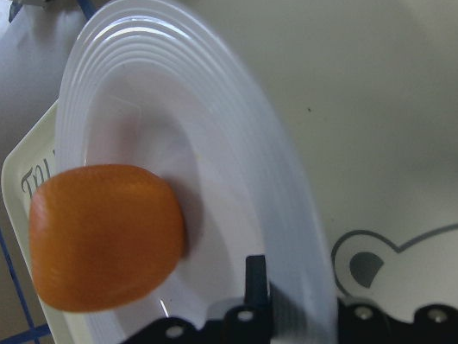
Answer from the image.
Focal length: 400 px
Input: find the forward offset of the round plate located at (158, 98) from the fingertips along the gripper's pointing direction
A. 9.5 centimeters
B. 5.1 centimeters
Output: B. 5.1 centimeters
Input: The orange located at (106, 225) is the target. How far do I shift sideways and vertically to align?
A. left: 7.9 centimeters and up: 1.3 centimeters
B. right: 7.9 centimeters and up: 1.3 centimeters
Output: A. left: 7.9 centimeters and up: 1.3 centimeters
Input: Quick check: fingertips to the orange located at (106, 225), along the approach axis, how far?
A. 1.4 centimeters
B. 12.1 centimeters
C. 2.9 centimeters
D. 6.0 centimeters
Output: C. 2.9 centimeters
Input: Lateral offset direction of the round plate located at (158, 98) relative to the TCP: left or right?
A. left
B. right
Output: A. left
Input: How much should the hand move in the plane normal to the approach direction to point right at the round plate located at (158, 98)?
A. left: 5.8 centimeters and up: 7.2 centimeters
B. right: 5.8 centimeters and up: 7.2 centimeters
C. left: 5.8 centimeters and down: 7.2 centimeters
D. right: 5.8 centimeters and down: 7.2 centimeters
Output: A. left: 5.8 centimeters and up: 7.2 centimeters
